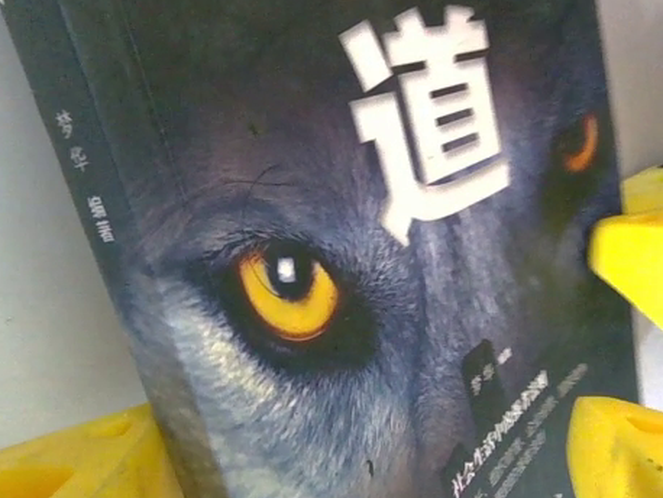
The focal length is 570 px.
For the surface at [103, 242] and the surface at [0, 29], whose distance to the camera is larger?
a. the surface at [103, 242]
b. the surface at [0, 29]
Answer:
b. the surface at [0, 29]
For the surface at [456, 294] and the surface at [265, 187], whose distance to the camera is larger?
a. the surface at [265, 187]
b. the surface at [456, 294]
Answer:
b. the surface at [456, 294]
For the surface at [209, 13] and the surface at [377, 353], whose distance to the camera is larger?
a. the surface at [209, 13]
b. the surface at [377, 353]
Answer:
b. the surface at [377, 353]
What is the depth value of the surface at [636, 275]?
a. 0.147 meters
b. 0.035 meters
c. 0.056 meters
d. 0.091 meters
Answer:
a. 0.147 meters
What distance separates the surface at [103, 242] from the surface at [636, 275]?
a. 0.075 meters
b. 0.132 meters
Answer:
b. 0.132 meters
